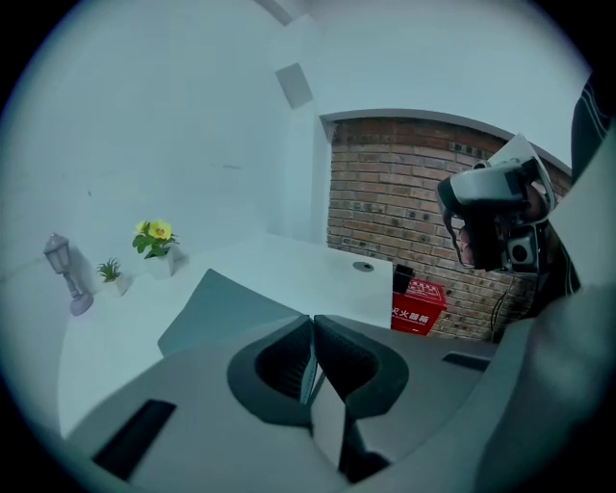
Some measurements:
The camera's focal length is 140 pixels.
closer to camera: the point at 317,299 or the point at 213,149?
the point at 317,299

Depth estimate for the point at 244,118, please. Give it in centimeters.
44.7 centimeters

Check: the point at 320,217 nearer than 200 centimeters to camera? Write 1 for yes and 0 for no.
1

